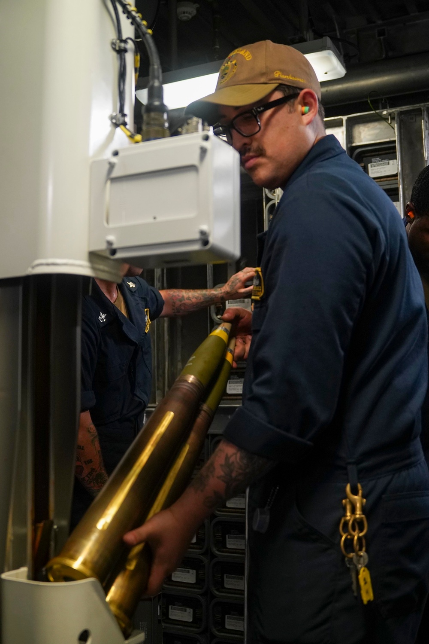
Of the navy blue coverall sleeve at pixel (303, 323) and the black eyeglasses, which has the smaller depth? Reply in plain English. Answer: The navy blue coverall sleeve.
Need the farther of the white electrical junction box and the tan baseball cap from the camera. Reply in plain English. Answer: Probably the tan baseball cap.
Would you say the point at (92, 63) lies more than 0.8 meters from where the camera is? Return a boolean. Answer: true
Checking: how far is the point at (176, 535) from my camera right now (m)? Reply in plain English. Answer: Roughly 1.50 meters from the viewpoint.
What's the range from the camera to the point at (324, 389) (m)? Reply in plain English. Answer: Close to 1.49 meters.
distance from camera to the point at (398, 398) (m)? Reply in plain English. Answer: The depth is 1.56 meters.
